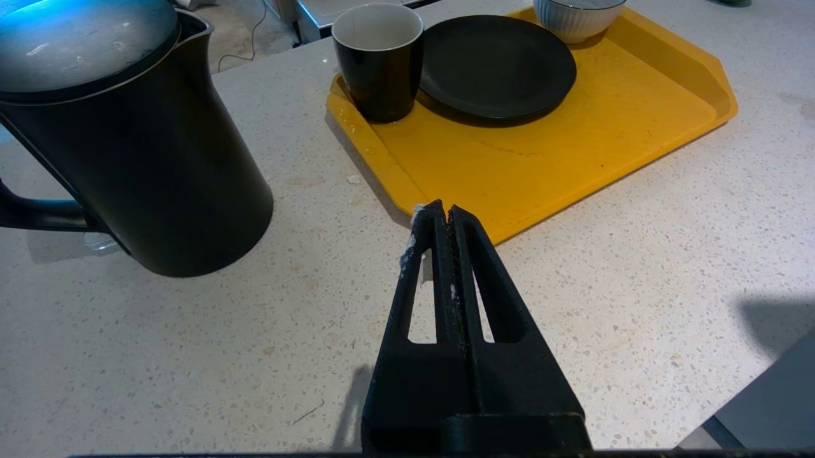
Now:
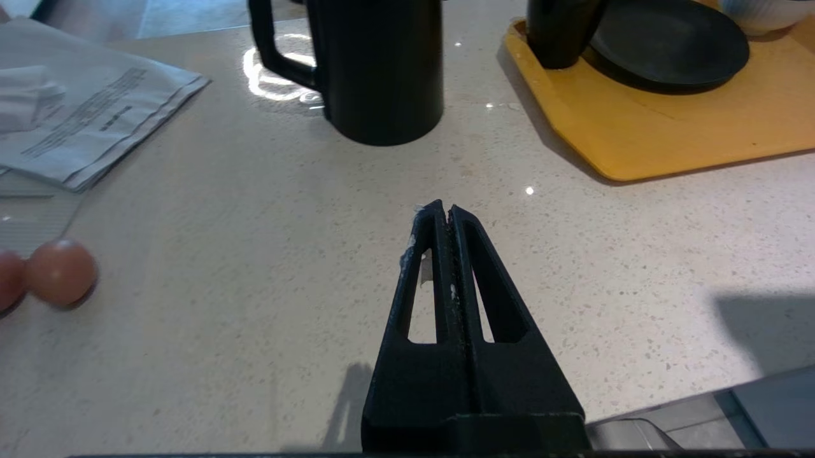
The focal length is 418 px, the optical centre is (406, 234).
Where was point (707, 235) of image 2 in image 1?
[582, 289]
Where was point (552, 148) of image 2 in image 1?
[404, 223]
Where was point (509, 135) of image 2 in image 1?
[353, 218]
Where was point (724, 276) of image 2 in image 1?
[608, 335]
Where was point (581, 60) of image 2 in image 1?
[416, 104]
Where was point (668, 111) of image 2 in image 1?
[515, 146]
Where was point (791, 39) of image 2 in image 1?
[609, 40]
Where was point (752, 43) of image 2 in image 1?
[575, 52]
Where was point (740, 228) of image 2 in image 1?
[611, 269]
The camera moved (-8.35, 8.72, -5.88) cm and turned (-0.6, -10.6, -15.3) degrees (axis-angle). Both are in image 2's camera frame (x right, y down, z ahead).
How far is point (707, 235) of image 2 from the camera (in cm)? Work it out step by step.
Same point in image 1: (582, 289)
Lens distortion: small
Without the rotation = (582, 289) rotated by (0.6, 10.6, 15.3) degrees = (657, 350)
Shift in y = 350 − 235 = 115 px
Pixels from centre = 350 − 234 = 116 px
Depth = (focal length × move down − pixels from centre × move ahead) ÷ shift = (418 × 8.72 − 116 × (-5.88)) ÷ 115 = (3644.96 − (-682.08)) ÷ 115 = 4327.04 ÷ 115 = 37.6 cm
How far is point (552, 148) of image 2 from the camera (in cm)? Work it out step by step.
Same point in image 1: (404, 223)
Lens distortion: small
Without the rotation = (404, 223) rotated by (0.6, 10.6, 15.3) degrees = (485, 229)
Shift in y = 229 − 148 = 81 px
Pixels from centre = 229 − 234 = -5 px
Depth = (focal length × move down − pixels from centre × move ahead) ÷ shift = (418 × 8.72 − (-5) × (-5.88)) ÷ 81 = (3644.96 − 29.4) ÷ 81 = 3615.56 ÷ 81 = 44.6 cm
